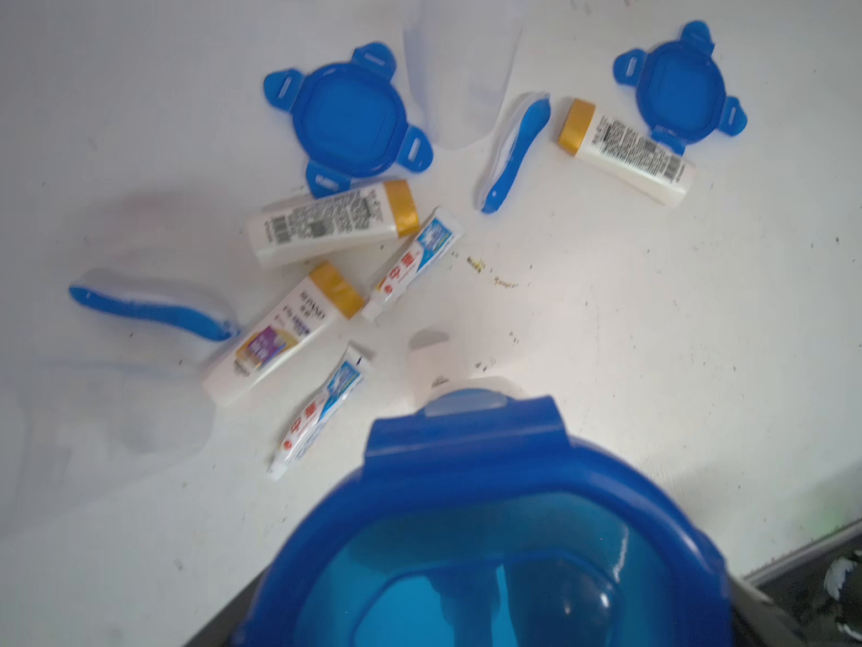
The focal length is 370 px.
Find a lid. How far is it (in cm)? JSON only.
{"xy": [673, 76], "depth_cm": 33.5}
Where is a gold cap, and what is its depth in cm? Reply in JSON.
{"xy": [327, 277], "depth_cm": 27.6}
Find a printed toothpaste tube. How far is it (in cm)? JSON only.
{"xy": [353, 366], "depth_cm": 28.5}
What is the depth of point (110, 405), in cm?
26.9
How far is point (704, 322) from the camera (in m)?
0.340
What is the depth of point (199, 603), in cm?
27.2
